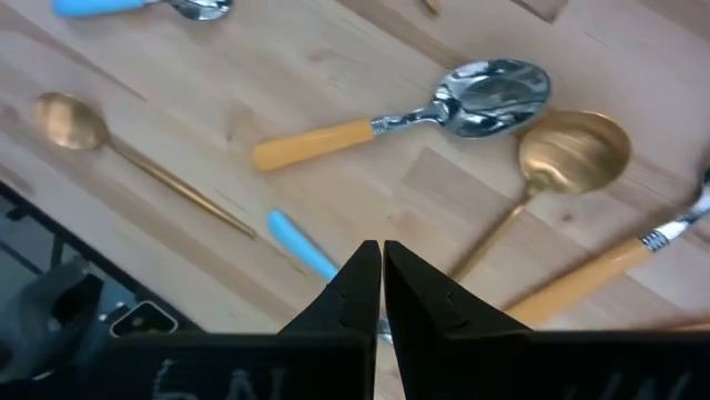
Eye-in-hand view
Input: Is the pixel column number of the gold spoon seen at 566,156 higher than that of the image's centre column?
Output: yes
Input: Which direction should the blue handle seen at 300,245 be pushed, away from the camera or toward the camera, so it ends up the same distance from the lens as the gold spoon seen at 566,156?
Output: toward the camera
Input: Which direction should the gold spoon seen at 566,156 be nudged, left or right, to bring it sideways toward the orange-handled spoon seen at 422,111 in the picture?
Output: left
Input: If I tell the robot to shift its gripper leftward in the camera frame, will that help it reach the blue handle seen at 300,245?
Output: yes
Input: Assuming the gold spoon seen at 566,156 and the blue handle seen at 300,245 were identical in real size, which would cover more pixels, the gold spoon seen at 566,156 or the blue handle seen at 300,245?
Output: the gold spoon
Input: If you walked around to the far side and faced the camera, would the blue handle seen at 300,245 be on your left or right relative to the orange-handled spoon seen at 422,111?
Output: right
